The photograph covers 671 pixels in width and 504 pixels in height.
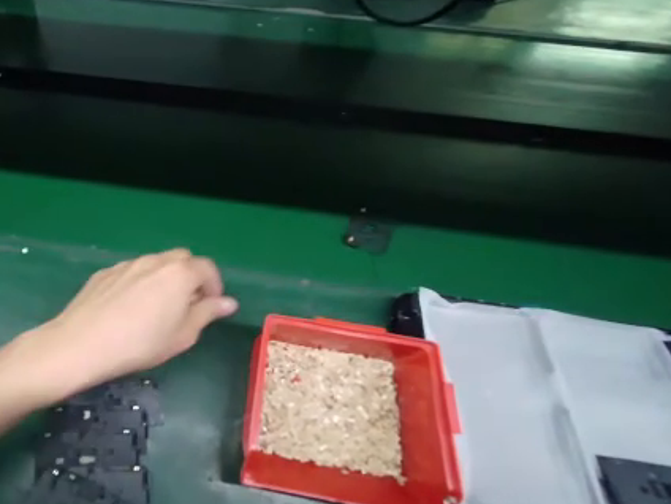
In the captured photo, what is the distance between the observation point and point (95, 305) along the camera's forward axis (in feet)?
0.849

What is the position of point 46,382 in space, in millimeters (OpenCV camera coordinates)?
(-141, 89, 227)

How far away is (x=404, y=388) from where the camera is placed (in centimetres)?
43.4

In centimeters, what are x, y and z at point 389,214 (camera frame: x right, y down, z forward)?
(5.0, -5.4, 57.5)

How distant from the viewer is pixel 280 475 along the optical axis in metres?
0.367

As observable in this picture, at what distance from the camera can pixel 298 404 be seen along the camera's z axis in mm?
404

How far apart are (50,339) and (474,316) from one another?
350 mm

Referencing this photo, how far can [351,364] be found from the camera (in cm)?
44.2

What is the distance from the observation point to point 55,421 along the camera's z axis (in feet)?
1.090

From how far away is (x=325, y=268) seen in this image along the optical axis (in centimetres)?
50.0

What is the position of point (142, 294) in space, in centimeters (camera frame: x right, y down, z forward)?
(-10.6, 3.4, 26.8)

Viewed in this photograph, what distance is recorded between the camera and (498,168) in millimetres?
677

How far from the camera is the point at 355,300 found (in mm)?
482
